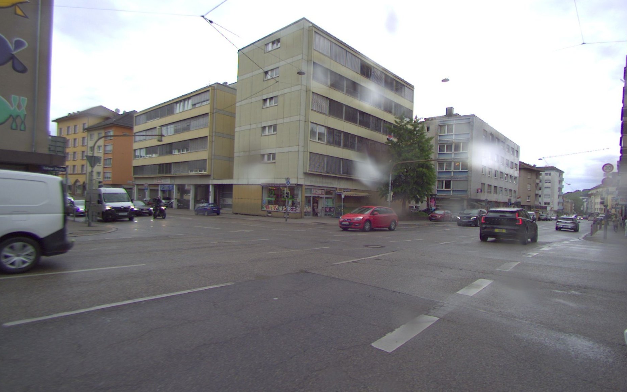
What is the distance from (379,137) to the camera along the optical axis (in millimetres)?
44110

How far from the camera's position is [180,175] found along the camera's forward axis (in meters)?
50.0

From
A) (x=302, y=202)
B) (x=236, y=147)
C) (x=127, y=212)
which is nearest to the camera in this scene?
(x=127, y=212)

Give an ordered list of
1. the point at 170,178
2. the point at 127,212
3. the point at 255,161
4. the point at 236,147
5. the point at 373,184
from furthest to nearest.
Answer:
the point at 170,178, the point at 373,184, the point at 236,147, the point at 255,161, the point at 127,212

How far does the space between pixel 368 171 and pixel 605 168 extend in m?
24.2

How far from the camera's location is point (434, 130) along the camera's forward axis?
53.3m

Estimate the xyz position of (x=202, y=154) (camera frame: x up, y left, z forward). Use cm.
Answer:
(529, 1489, 4499)

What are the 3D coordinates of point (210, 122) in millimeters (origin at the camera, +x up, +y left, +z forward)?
(9455, 13756, 44631)

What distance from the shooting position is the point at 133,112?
62.0 m

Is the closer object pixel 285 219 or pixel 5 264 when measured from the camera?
pixel 5 264

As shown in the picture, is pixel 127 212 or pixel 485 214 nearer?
pixel 485 214

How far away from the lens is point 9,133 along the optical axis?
17.1 m

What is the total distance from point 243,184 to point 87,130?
2290 inches

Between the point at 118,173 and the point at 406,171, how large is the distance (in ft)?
200

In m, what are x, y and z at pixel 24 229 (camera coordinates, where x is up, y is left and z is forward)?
(-0.57, 5.12, 5.98)

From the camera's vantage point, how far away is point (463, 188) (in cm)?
5052

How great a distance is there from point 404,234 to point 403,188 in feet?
75.3

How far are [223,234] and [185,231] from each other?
2747mm

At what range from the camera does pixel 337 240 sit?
1243cm

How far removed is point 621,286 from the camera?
6.05 meters

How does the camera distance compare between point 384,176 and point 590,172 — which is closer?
point 590,172

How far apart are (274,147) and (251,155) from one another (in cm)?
407

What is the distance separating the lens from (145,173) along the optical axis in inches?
2272
